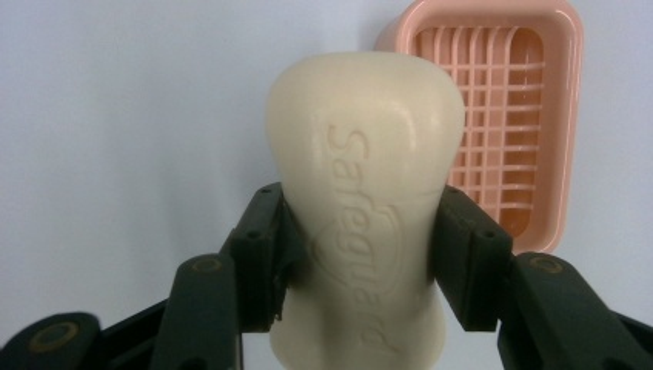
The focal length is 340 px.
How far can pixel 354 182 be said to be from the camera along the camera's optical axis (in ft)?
0.255

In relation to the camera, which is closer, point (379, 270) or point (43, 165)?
point (379, 270)

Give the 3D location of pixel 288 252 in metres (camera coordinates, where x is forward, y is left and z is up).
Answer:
(0.084, 0.009, -0.017)

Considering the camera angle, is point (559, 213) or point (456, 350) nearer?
point (559, 213)

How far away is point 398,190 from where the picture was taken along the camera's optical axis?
3.09 inches

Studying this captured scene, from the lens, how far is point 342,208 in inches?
3.14

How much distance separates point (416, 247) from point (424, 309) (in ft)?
0.059

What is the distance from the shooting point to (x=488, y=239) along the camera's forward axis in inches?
2.79

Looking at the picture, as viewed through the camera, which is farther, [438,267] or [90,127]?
[90,127]

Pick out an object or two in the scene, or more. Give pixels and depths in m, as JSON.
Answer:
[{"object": "pink soap dish", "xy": [501, 116], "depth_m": 0.160}]

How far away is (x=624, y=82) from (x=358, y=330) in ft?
0.678

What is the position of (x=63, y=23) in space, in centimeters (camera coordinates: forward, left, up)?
(15.3, 12.1, 7.4)

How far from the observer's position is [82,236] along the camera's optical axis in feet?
0.575

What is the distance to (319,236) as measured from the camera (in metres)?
0.083

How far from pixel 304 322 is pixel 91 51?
159 mm

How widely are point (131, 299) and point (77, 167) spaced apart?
3.02 inches

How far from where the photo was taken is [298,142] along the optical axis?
0.079 metres

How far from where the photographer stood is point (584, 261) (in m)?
0.207
